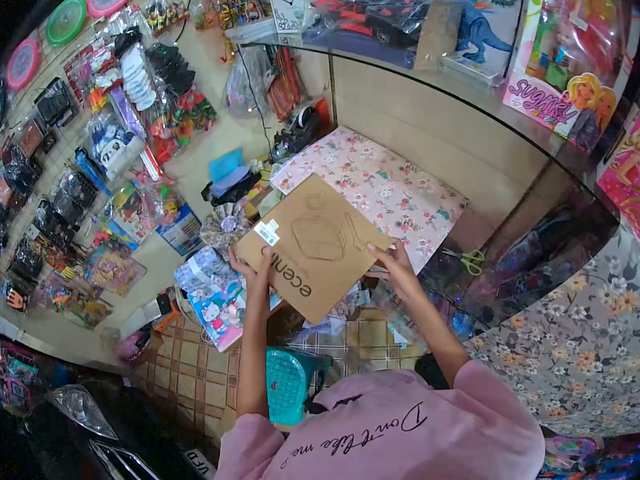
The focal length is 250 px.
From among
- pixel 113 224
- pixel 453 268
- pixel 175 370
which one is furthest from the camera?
pixel 175 370

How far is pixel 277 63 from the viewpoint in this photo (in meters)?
0.70

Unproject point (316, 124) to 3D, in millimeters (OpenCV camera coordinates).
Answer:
(-16, -393, 776)

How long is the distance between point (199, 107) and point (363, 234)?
0.94 metres

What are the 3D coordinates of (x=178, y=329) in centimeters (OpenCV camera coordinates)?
(-103.0, 64.0, 147.3)

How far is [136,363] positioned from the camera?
1.24 metres

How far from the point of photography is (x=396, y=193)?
64.5 cm

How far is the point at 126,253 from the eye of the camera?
3.629 feet

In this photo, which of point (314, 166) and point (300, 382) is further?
point (300, 382)

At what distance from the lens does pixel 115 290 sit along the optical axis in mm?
1160

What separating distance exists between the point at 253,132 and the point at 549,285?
143.9 cm

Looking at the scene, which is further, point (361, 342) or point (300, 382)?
point (361, 342)

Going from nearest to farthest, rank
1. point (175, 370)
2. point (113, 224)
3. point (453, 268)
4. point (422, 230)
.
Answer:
point (422, 230) → point (453, 268) → point (113, 224) → point (175, 370)

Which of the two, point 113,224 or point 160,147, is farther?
point 113,224

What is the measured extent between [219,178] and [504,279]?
1.40 meters

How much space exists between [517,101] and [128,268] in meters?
1.76

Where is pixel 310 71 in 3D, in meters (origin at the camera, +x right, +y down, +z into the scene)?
(-0.045, -0.588, 0.713)

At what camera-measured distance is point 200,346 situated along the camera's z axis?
1.41 m

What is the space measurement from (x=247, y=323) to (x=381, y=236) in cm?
29.3

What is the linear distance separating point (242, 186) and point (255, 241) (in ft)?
3.15

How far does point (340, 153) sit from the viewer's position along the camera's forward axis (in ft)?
2.45

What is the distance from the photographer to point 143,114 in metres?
0.72

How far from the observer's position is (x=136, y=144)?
74.6 cm
